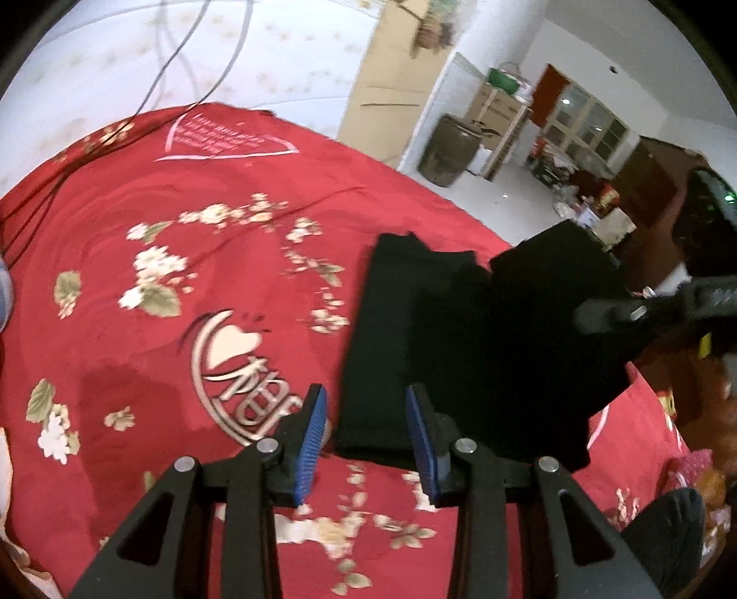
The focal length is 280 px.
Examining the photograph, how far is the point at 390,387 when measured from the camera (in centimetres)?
19.4

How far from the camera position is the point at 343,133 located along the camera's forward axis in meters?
0.834

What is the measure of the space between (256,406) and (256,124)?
494mm

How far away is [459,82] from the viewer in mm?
1323

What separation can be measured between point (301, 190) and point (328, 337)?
18.6cm

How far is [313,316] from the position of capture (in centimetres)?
21.6

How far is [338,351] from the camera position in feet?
0.681

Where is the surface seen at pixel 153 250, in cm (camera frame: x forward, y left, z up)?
(19.7, 18.6, 5.9)

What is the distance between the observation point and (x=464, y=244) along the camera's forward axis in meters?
0.347

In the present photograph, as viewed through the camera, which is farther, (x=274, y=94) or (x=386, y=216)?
(x=274, y=94)

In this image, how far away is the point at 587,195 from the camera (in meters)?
2.801

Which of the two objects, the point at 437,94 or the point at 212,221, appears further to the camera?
the point at 437,94

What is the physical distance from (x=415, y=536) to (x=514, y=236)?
2.081m

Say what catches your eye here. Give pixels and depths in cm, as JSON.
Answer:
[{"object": "heart logo", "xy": [230, 343], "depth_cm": 18.2}, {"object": "red bedspread", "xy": [184, 258], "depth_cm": 20.3}, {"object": "brown jar", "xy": [449, 150], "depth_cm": 154.8}, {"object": "black pants", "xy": [415, 332], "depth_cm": 22.5}]

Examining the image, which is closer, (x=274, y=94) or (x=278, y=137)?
(x=278, y=137)

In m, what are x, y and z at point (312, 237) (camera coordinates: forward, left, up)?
(0.261, 0.048, 0.076)

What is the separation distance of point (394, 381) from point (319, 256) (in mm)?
129

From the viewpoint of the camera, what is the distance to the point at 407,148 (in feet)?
4.800
